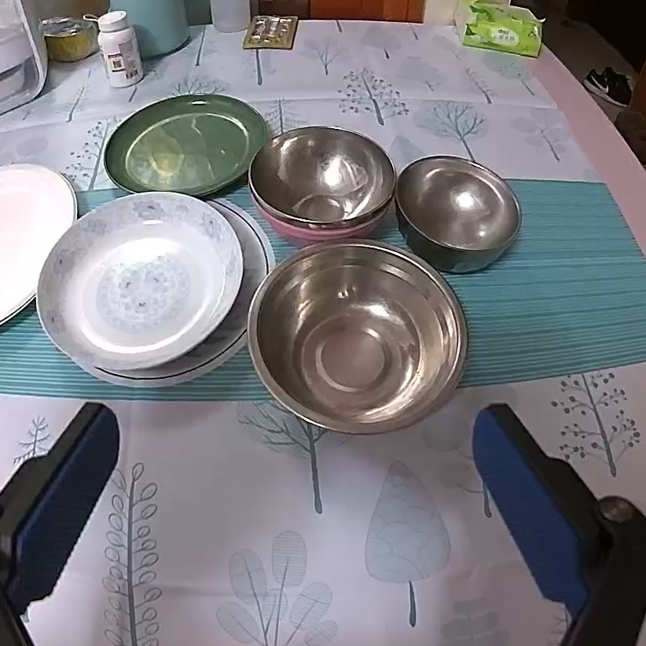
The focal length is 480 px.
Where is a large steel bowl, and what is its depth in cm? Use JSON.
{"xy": [357, 335], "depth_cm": 37.4}
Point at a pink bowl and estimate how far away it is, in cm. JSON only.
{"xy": [322, 185], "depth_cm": 42.3}
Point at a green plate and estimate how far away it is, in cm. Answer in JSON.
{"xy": [185, 144], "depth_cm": 50.7}
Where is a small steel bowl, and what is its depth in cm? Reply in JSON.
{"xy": [457, 213], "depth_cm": 41.0}
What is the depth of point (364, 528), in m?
0.290
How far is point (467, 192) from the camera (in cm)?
40.9
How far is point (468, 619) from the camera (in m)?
0.247
